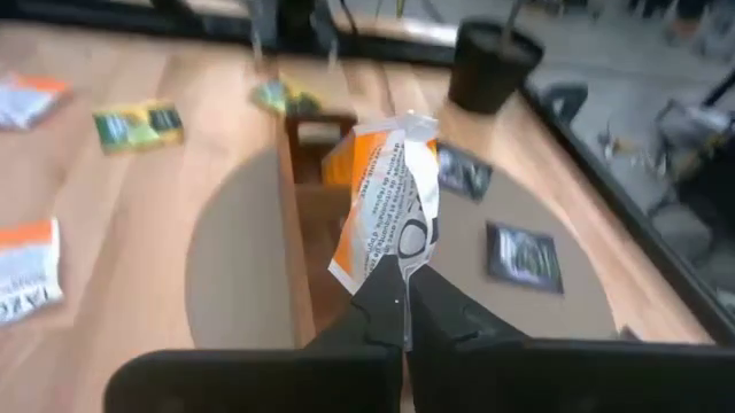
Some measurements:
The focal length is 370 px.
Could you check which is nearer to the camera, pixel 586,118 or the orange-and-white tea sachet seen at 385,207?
The orange-and-white tea sachet seen at 385,207.

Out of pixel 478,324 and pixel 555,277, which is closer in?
Pixel 478,324.

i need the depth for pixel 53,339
23.6 centimeters.

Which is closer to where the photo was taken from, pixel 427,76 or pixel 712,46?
Pixel 427,76.

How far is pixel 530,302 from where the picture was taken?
32.9 centimeters.

